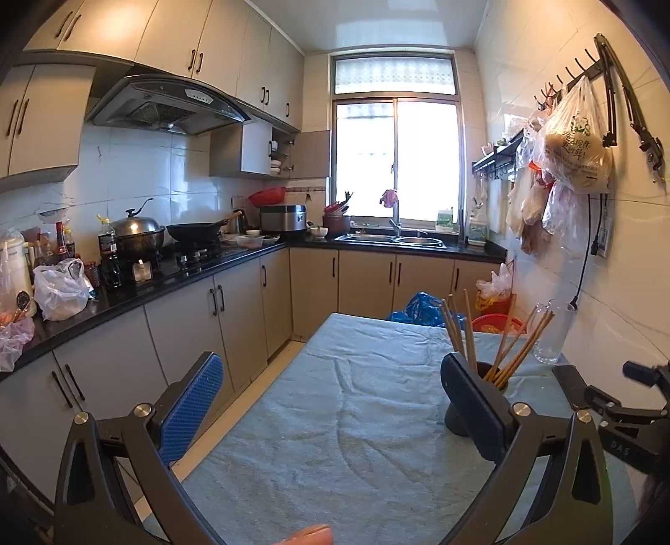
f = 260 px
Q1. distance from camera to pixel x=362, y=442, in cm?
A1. 32.6 cm.

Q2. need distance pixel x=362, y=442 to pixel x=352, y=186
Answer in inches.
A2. 82.3 in.

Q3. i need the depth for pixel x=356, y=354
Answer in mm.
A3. 564 mm.

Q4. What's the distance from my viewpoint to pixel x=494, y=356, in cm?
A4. 52.4 cm.

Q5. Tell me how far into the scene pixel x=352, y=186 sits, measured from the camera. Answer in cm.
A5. 212.9 cm.

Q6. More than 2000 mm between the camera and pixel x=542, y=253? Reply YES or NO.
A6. NO.

